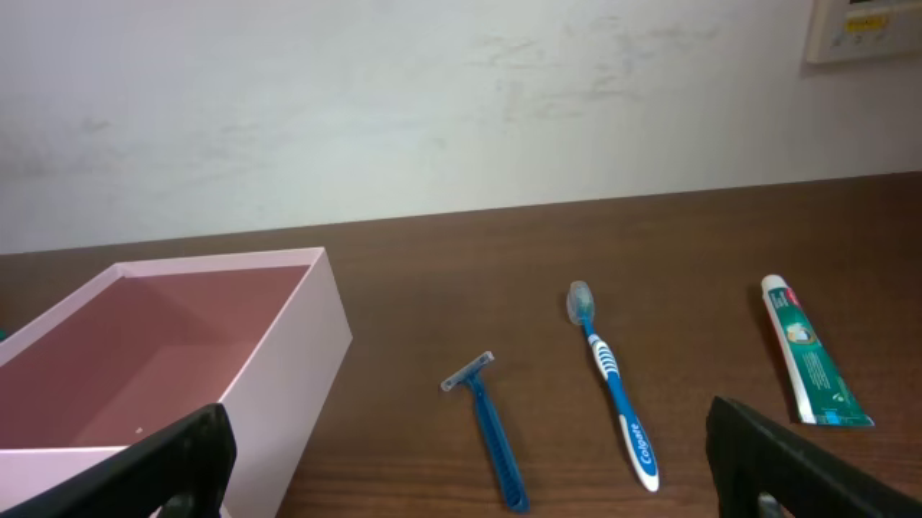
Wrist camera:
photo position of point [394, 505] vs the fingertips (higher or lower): lower
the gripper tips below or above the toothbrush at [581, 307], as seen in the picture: below
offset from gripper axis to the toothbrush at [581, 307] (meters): 0.10 right and 0.13 down
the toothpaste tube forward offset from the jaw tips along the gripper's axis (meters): 0.14
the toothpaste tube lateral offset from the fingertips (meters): 0.22 right
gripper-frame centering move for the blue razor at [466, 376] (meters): 0.01 right and 0.15 down
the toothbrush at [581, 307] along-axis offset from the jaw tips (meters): 0.26
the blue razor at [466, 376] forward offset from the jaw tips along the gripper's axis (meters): 0.21
